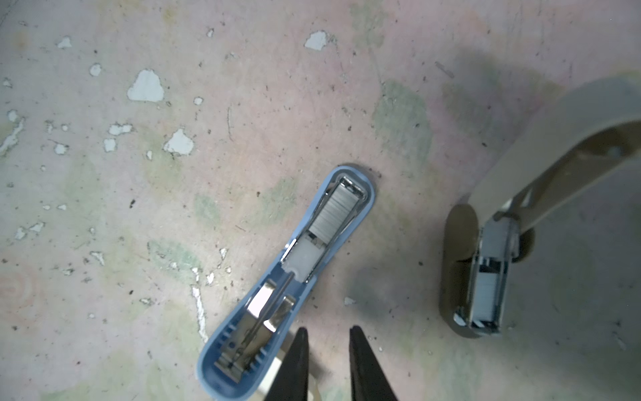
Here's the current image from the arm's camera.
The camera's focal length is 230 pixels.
Scanning the photo from the right edge inward, does the staple strip seen at (335, 211) show up later than the beige stapler seen at (457, 250)?
[a] no
[b] yes

[b]

Shifting the gripper to the camera's right: is that moving closer to the beige stapler seen at (457, 250)?
[a] yes
[b] no

[a]

